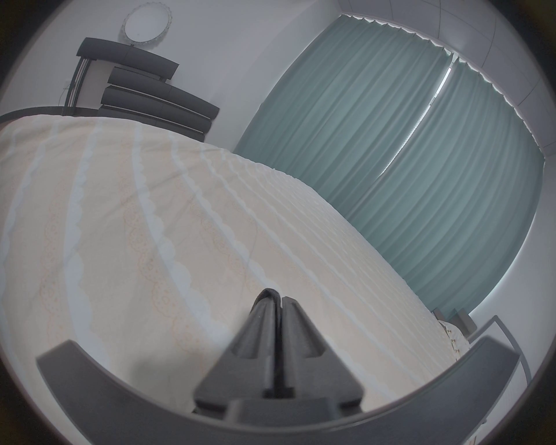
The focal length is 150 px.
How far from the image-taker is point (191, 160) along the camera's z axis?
262 mm

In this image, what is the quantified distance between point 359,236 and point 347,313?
755 mm

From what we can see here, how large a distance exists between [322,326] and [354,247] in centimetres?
45.3

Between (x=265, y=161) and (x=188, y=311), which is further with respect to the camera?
(x=265, y=161)

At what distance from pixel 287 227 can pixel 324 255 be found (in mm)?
95

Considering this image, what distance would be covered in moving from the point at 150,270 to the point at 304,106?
1.88 meters

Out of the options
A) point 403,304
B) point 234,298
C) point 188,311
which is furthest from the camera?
point 403,304

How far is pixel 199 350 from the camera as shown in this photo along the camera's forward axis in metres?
0.07

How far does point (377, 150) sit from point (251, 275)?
1468mm

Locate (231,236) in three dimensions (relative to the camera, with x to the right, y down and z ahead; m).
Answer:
(-0.055, 0.017, 0.175)

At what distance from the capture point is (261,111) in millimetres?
1674

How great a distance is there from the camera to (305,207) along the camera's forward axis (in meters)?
0.50

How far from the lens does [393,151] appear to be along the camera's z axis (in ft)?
3.32

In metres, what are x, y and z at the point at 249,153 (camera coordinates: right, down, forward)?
(-0.365, -0.894, 1.829)

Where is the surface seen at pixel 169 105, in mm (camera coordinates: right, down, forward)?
(-1033, -1115, 1016)

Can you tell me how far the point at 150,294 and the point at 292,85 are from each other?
7.181 feet

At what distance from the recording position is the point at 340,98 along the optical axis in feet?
3.87

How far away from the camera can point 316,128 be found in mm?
1357

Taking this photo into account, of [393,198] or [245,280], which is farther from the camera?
[393,198]

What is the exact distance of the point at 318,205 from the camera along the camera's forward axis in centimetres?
72.0

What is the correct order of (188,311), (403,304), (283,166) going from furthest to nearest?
(283,166) → (403,304) → (188,311)

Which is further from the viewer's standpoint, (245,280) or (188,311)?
(245,280)

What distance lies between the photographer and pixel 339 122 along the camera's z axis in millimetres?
1227
